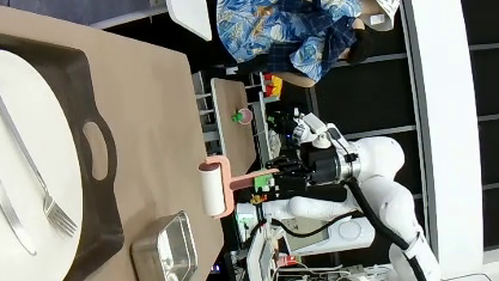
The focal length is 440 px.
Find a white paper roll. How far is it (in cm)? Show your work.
Location: (213, 201)
Endpoints: (210, 169), (216, 215)
Size in pixels = sqrt((216 - 210)**2 + (215 - 169)**2) = 46 px
Real size ~ 9.3 cm
Distance from the camera = focal length * real size / size in pixels = 440 * 9.3 / 46 = 89.0 cm
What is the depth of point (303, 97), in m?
4.814
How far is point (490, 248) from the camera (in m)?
5.086
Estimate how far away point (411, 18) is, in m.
4.354
